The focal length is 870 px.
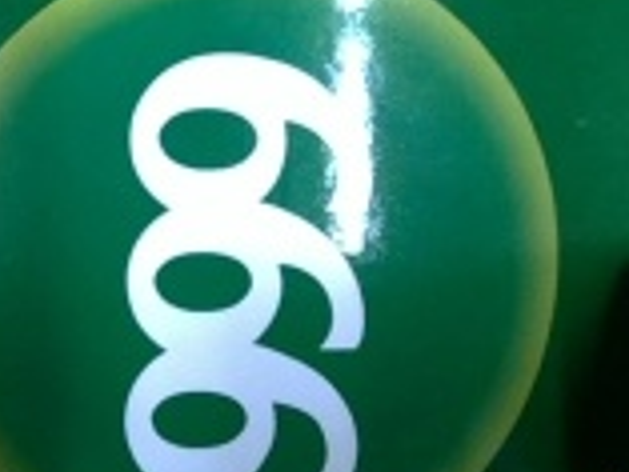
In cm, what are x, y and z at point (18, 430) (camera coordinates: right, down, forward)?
(-2.2, 1.5, 6.4)

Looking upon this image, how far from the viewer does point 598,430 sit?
0.259 feet

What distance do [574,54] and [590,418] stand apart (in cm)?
3.0

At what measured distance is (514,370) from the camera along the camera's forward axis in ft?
0.24

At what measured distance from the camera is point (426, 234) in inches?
2.73

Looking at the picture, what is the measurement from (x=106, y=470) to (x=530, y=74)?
0.04 metres

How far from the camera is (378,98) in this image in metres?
0.07

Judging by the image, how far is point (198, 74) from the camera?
0.06m

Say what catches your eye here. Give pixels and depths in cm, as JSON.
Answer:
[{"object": "glossy green cardboard box", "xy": [226, 190], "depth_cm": 6.5}]

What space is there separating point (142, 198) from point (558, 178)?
32 mm

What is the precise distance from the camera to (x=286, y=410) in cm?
6.9

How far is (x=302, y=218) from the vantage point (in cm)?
6.7

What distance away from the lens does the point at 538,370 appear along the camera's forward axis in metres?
0.07

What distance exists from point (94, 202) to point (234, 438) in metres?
0.02

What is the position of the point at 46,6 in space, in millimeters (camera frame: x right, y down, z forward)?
(-19, -17, 59)
